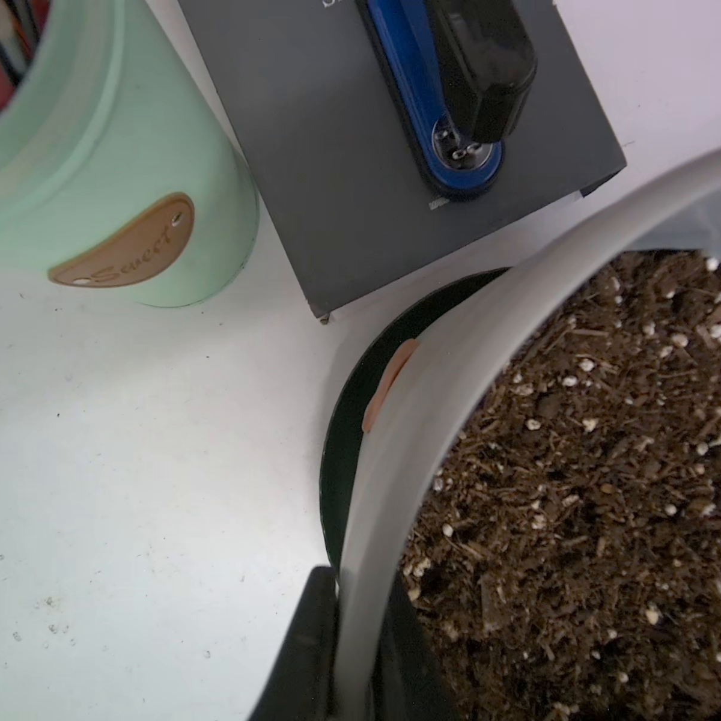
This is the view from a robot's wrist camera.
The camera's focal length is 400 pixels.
From the end effector fingertips to the flat dark-grey box @ column 317, row 186 it is 166 mm.
The distance from the camera to the mint-green cup @ column 87, row 155 is 106 mm.
The alignment correction needed for the mint-green cup @ column 87, row 155 in the tool frame is 71 mm to the left and 84 mm up.
